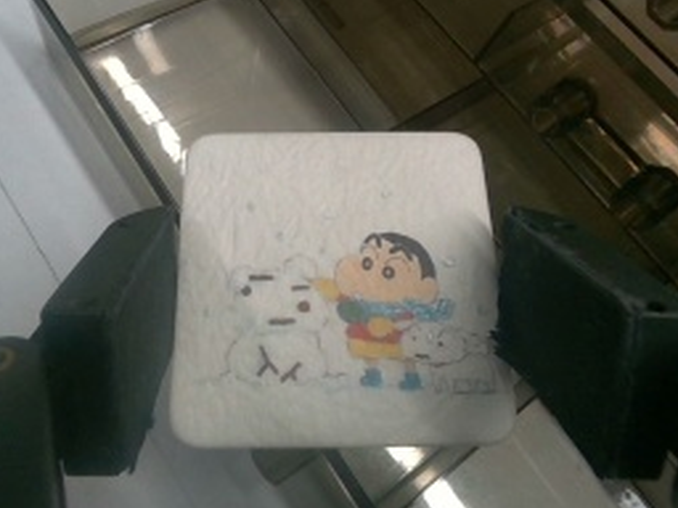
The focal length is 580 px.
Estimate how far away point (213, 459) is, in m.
0.131
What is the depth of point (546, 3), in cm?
11.8
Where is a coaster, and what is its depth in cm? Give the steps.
Location: (332, 355)
Edges: (178, 289), (496, 289)
Size in pixels = 496 - 178 = 318 px
True size ≈ 4.9 cm
Distance from the camera = focal length × true size / size in pixels = 580 × 4.9 / 318 = 8.9 cm
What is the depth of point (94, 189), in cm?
15.1
